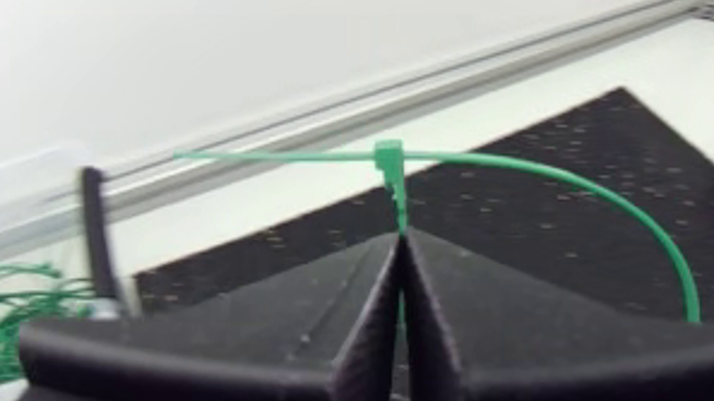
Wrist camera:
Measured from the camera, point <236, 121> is 22.2 inches away.
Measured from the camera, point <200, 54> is 19.3 inches away.
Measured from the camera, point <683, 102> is 24.4 inches away.
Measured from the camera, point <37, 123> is 18.0 inches away.
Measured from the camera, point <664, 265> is 17.6 inches away.
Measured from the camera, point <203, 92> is 20.5 inches away.
